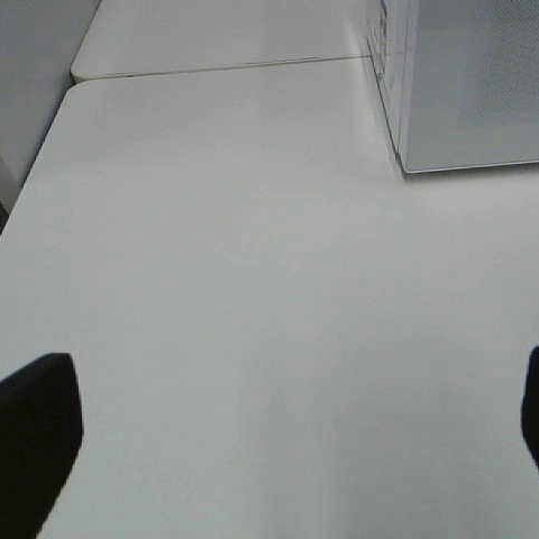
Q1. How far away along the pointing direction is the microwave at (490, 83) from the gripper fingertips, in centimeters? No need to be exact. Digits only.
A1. 35

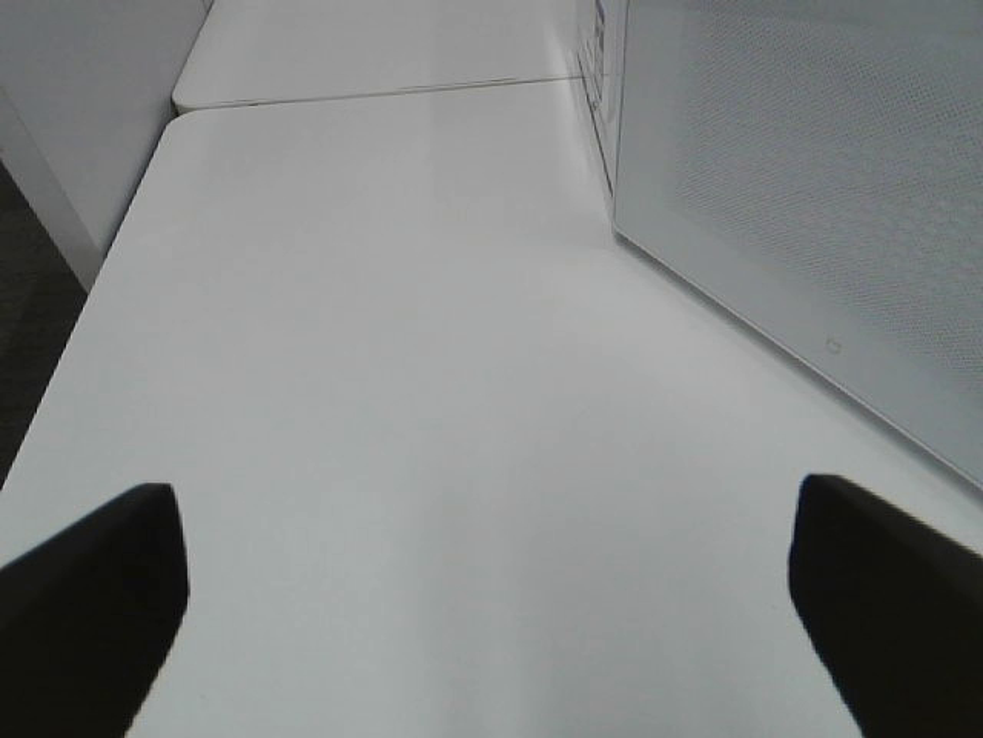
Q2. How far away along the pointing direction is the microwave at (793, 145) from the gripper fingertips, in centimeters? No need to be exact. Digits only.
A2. 27

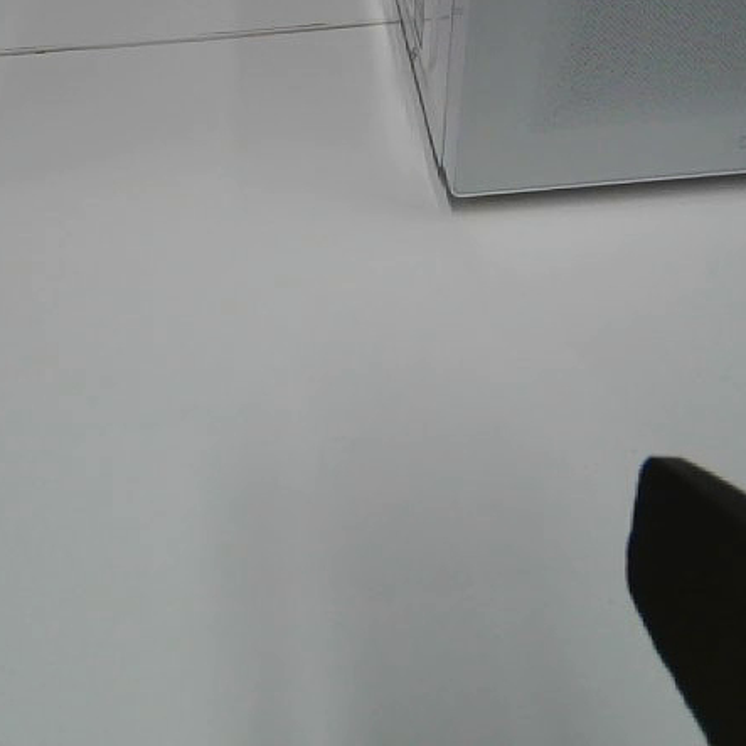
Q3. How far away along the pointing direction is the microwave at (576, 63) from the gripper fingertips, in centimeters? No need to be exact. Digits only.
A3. 35

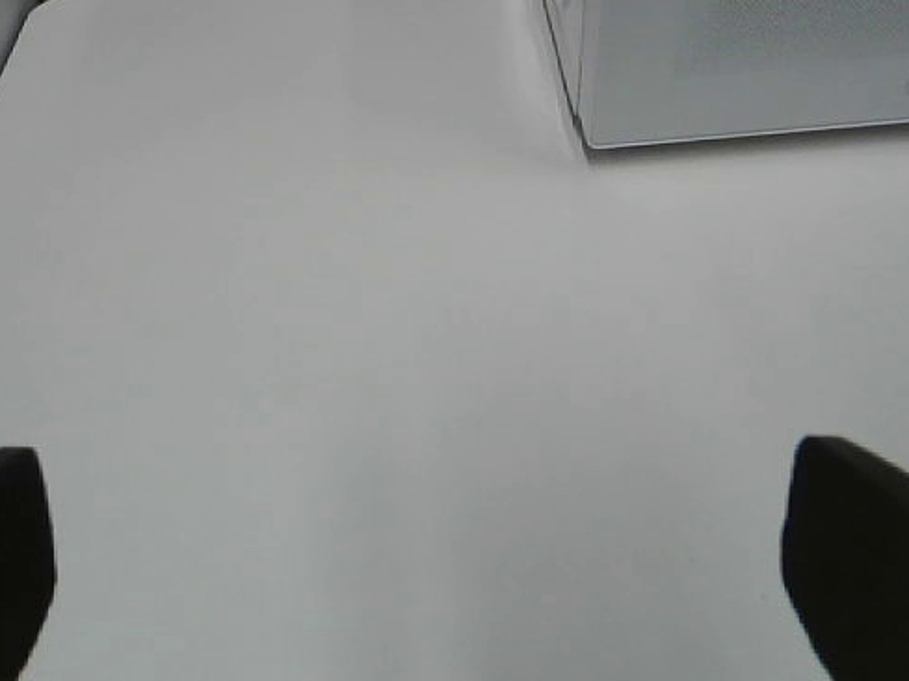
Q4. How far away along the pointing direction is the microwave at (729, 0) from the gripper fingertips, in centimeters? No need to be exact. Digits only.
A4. 35

